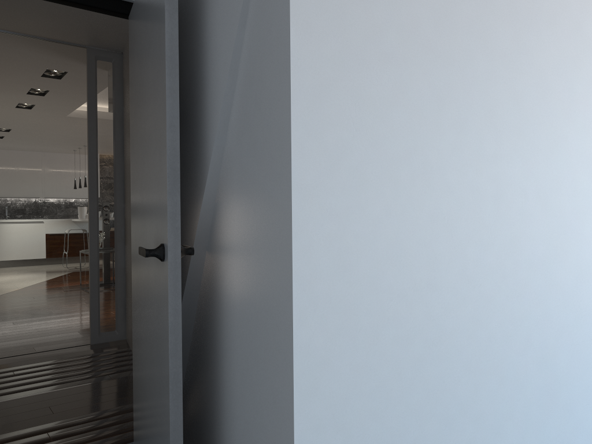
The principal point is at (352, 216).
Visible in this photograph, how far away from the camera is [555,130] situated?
5.48 feet

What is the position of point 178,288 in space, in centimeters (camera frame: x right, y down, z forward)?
(-55, 23, 163)

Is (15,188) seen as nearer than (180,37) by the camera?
No

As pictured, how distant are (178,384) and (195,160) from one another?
2.51 feet

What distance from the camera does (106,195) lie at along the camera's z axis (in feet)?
14.3

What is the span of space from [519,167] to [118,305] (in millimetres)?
3919

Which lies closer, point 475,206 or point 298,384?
point 298,384

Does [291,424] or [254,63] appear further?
[254,63]

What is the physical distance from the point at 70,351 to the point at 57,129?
18.6ft

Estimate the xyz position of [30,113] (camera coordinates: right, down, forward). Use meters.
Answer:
(-4.43, -1.43, 7.00)

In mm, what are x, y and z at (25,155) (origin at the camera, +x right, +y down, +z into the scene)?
(-7154, -1351, 11136)

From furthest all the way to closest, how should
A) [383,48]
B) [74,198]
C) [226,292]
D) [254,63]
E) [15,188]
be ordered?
[74,198], [15,188], [226,292], [254,63], [383,48]

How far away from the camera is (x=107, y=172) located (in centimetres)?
437

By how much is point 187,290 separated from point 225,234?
43 centimetres

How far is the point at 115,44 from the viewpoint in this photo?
421 cm

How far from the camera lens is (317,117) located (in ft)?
4.00

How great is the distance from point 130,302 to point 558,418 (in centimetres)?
347

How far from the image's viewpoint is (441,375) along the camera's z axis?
1.42m

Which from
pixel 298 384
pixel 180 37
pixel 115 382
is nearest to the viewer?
pixel 298 384

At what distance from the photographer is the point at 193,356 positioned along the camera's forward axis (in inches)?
83.6

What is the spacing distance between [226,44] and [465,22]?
2.34 ft

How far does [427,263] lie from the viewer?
1395 mm

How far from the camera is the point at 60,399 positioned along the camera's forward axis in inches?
119
